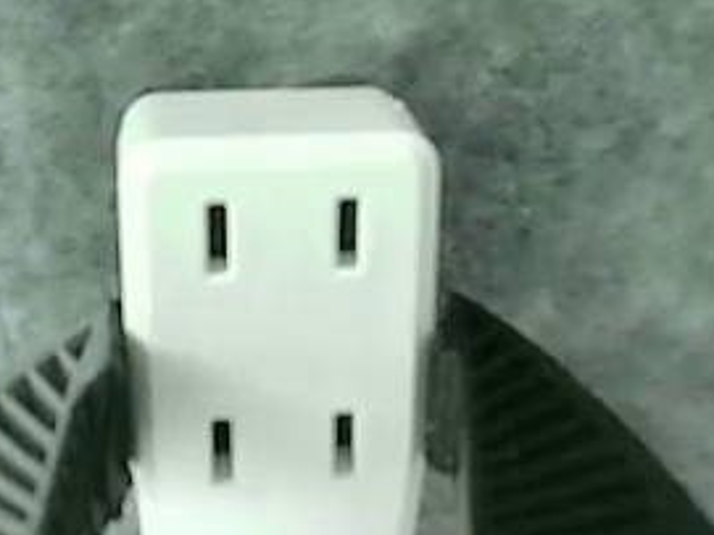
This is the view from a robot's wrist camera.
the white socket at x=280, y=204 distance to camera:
10.1 cm
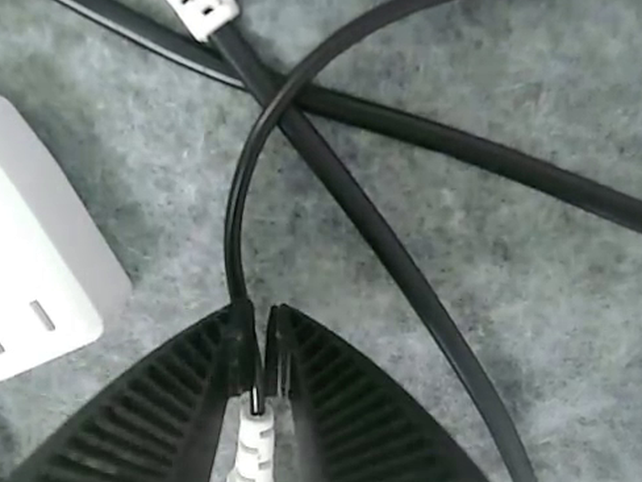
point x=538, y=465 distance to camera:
14.7 cm
